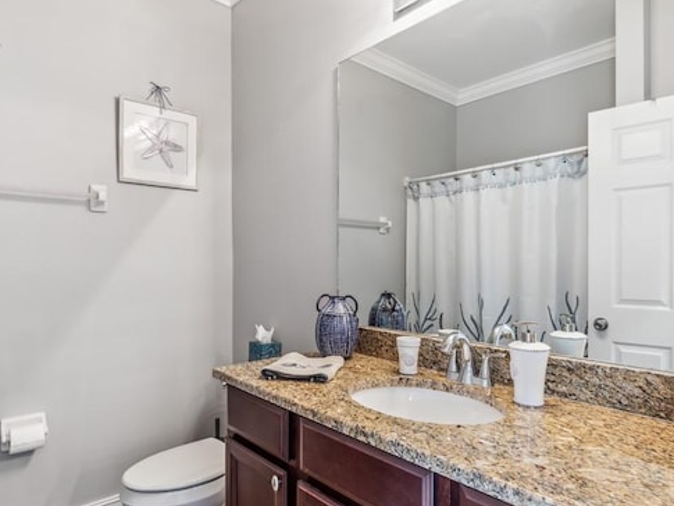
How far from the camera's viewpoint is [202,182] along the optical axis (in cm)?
232

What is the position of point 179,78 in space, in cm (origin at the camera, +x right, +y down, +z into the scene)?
(-82, -90, 225)

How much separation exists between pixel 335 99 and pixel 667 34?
1.13 meters

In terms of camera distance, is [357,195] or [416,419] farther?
[357,195]

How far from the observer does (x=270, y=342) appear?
2.04 meters

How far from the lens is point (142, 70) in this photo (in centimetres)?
211

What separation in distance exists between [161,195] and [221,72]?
2.59ft

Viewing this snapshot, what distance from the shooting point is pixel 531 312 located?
1278mm

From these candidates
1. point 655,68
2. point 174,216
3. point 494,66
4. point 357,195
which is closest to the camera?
point 655,68

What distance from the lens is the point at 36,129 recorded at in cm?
181

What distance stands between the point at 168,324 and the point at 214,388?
18.2 inches

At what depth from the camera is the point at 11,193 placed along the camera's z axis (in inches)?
68.0

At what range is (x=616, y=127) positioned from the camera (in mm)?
1123

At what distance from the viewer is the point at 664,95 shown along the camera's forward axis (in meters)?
1.05

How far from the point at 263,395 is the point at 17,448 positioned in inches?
48.4

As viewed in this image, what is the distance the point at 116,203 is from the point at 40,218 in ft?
1.03

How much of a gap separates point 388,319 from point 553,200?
714mm

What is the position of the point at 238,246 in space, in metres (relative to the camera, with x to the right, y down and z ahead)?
(-0.55, -0.03, 2.38)

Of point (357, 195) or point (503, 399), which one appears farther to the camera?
point (357, 195)

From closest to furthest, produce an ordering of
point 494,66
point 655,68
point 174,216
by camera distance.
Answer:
point 655,68, point 494,66, point 174,216

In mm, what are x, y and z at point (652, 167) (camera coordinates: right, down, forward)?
(736, -199, 1056)

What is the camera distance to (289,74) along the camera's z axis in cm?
209

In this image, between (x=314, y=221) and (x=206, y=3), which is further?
(x=206, y=3)
